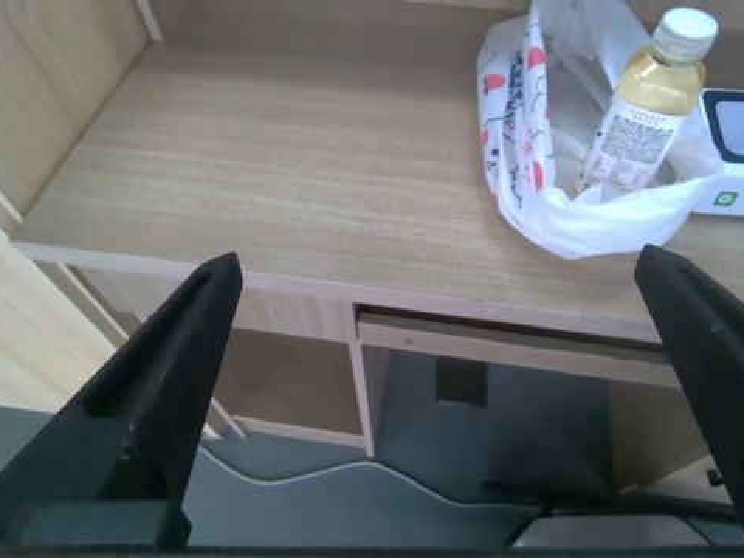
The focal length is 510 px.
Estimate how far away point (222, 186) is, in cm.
49.5
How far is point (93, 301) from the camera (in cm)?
58.6
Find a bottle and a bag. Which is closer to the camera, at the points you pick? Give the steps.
Bottle: pixel (656, 99), depth: about 37.9 cm
Bag: pixel (538, 126), depth: about 42.6 cm
Comparison: 37.9 < 42.6
Answer: bottle
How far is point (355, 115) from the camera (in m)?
0.558
